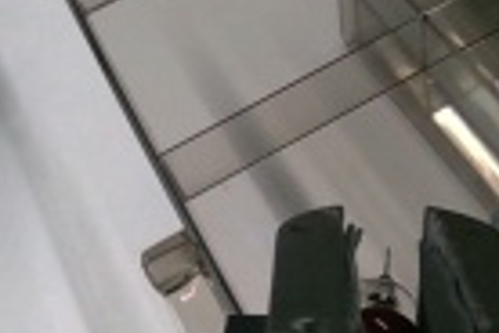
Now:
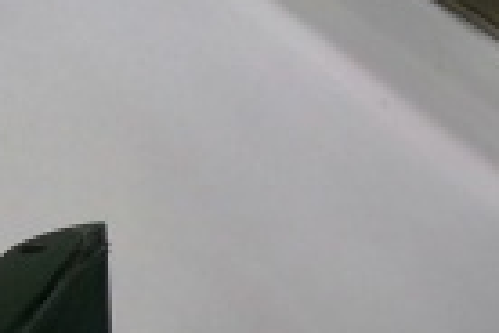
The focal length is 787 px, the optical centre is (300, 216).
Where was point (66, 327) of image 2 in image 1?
on the gripper
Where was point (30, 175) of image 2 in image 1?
out of view
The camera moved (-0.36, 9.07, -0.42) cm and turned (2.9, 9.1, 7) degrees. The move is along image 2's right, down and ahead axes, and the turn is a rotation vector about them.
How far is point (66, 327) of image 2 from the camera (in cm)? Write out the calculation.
Match in image 1: it moves with the camera, so can't triangulate
Depth by eye ≈ 8.3 cm
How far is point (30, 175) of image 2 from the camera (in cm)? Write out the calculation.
Match in image 1: out of view, so can't triangulate
Depth by eye ≈ 20.7 cm
